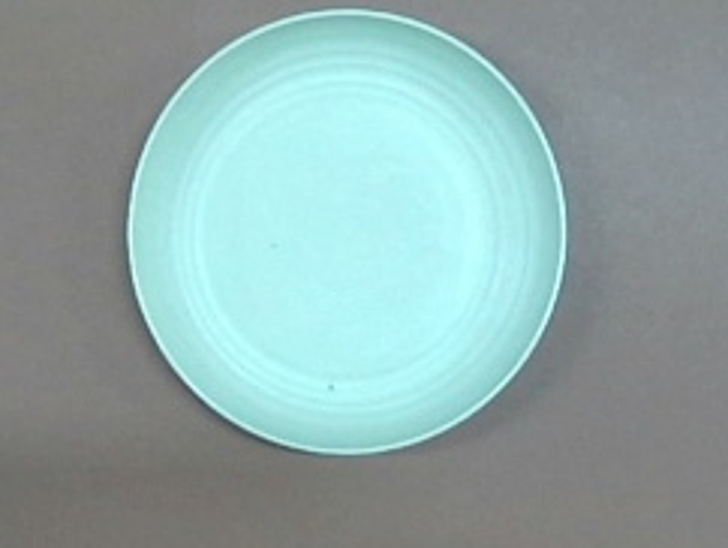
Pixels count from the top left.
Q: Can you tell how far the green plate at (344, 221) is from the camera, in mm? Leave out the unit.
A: 614
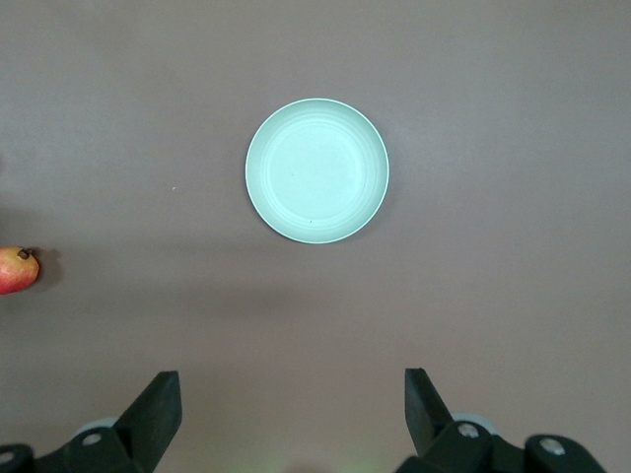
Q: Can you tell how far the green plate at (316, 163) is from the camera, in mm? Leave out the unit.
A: 614
